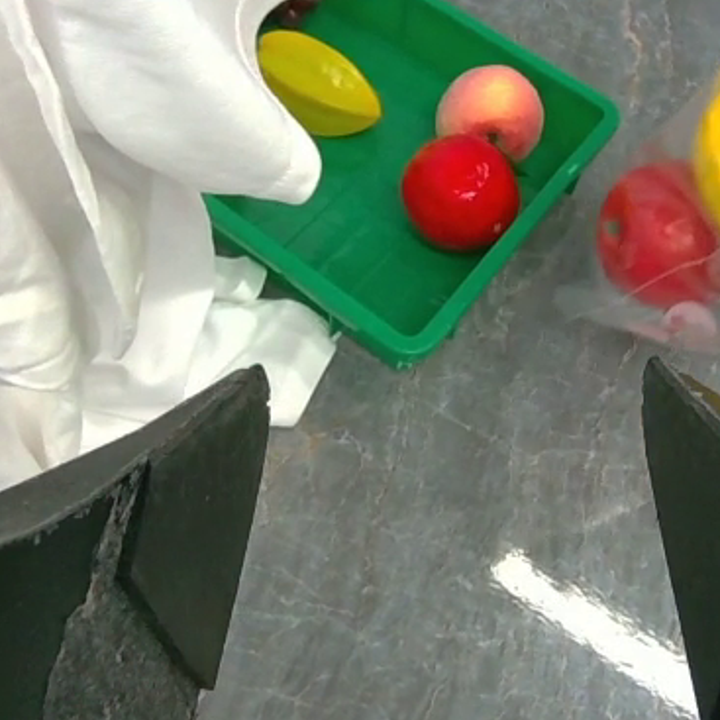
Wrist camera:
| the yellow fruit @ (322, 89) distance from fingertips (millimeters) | 417 |
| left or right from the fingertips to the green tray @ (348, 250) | left |
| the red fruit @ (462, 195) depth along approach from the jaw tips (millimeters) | 264 |
